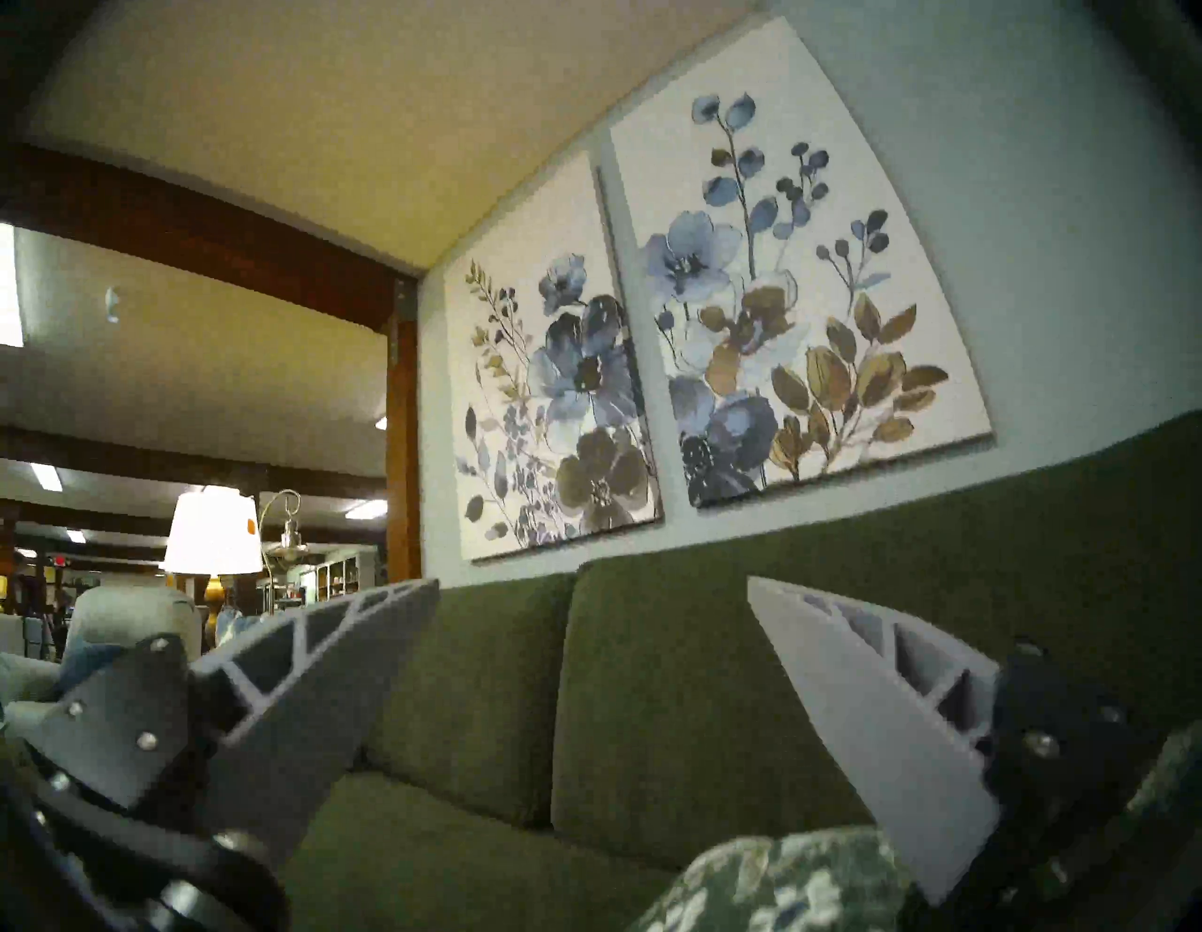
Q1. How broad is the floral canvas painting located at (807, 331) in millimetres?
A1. It's about 617 mm across.

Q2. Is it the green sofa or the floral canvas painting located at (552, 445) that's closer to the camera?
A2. The nearer one is the green sofa.

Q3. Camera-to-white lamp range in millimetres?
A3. 1454 mm or so.

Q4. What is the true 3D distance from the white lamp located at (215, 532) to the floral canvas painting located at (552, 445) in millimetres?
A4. Best guess: 1265 mm.

